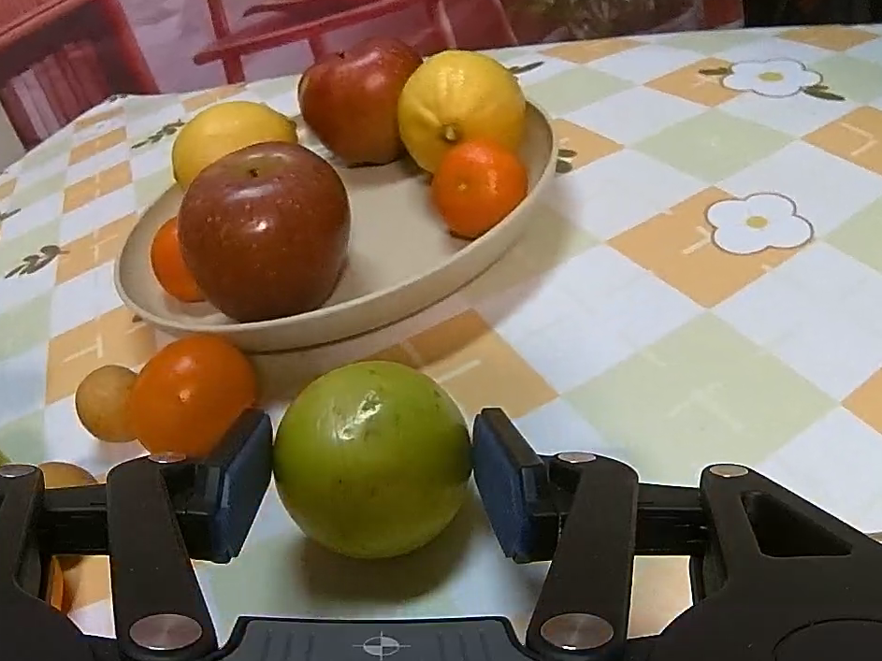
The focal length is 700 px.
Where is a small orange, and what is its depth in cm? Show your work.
Position in the image: (480, 181)
Opposite edges: (437, 210), (518, 158)
Size in pixels = sqrt((518 - 437)**2 + (210 - 158)**2) = 96 px
Physical size ~ 3.5 cm
Distance from the camera = focal length * physical size / size in pixels = 700 * 3.5 / 96 = 25.5 cm
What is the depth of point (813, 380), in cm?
16.1
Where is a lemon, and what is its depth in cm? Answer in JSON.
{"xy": [459, 97], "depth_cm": 26.5}
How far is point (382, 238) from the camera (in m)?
0.287
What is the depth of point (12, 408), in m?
0.270
